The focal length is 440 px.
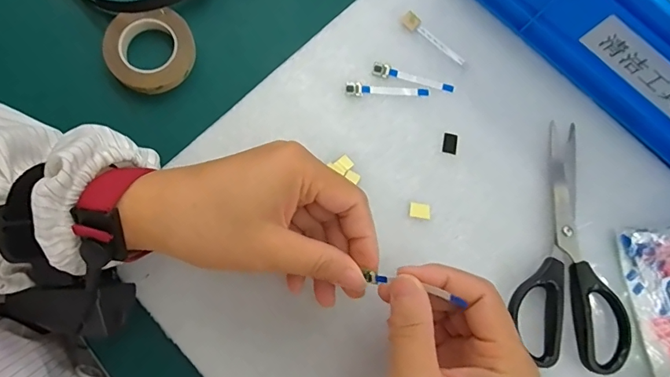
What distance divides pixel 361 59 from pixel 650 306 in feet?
0.84

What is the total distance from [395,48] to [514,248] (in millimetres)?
163

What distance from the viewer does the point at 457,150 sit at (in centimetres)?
31.8

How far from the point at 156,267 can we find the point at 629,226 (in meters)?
0.32

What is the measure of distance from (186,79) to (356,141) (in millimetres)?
133

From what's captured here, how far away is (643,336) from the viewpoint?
0.31 metres

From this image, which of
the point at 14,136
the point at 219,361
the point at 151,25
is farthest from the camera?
the point at 151,25

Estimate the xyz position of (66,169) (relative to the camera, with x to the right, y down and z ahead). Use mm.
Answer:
(-129, -9, 201)

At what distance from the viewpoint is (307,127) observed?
0.31 metres

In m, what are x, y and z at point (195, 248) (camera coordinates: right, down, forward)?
(-0.071, 0.030, 0.218)

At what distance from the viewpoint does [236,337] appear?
0.29m

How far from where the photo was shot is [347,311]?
0.30 metres

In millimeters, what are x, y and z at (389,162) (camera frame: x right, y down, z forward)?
(37, -18, 311)

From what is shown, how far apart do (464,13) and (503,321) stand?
22.9cm

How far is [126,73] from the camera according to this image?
0.30 meters

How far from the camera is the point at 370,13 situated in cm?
32.8

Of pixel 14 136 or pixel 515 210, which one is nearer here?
pixel 14 136

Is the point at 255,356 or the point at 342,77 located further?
the point at 342,77

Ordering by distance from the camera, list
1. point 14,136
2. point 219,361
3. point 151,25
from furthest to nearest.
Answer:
1. point 151,25
2. point 219,361
3. point 14,136

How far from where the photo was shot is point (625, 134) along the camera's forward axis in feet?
1.11

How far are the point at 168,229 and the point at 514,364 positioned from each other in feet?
0.60

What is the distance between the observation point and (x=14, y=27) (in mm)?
517

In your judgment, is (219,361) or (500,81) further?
(500,81)
